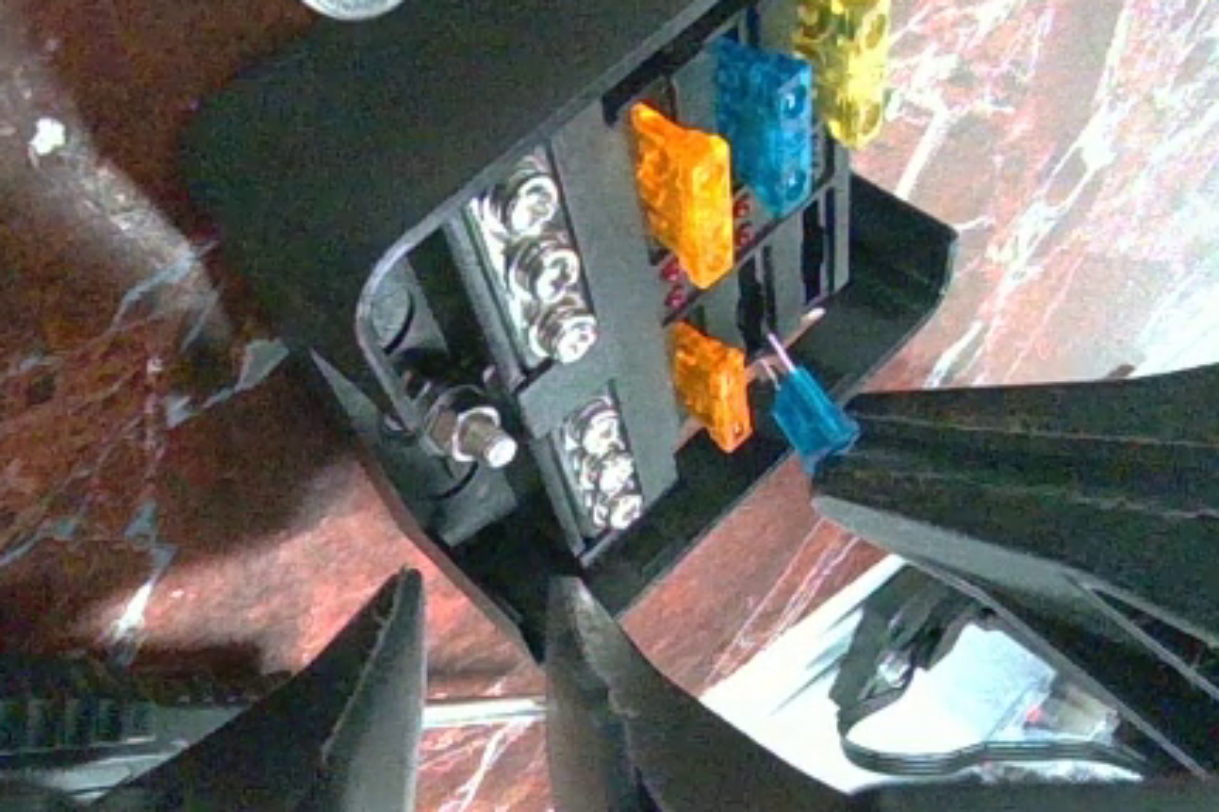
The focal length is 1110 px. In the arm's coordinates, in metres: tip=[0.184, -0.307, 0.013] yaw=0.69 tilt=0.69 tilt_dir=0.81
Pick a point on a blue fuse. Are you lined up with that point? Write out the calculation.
Blue fuse: pixel (762, 83)
Spot straight below the gripper: (441, 586)
Offset right in the picture: about 0.035 m
Offset up in the picture: about 0.066 m
Picture right, in the arm's axes = (cos(yaw), sin(yaw)) = (cos(0.69), sin(0.69)) = (0.771, 0.637)
Picture up, in the arm's axes = (-sin(yaw), cos(yaw)) = (-0.637, 0.771)
Move = offset right * picture right + offset up * picture up = 0.035 * (0.771, 0.637) + 0.066 * (-0.637, 0.771) = (-0.015, 0.073) m
New position = tip + move = (0.184, -0.307) + (-0.015, 0.073) = (0.169, -0.234) m
Length of the move = sqrt((-0.015)^2 + 0.073^2) = 0.075 m
Lined up (within 0.02 m)? 0.075 >= 0.02, so no
